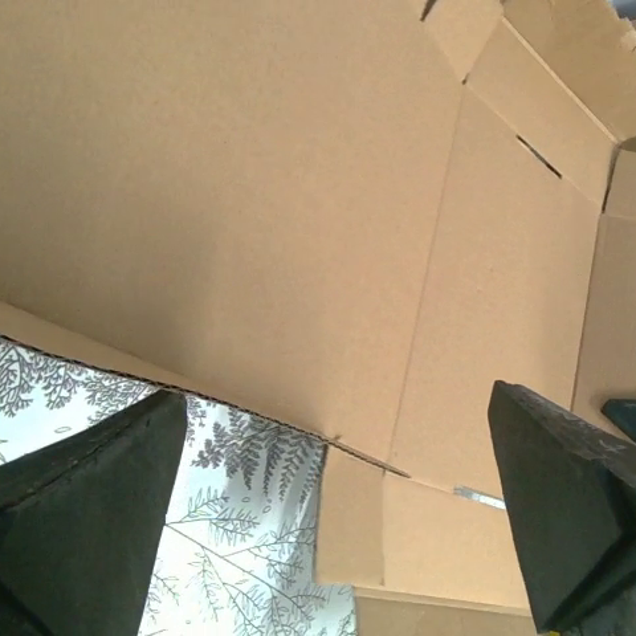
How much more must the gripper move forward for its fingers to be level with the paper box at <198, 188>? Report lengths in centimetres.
10.9 centimetres

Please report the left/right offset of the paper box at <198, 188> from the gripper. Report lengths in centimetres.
left: 6.0 centimetres

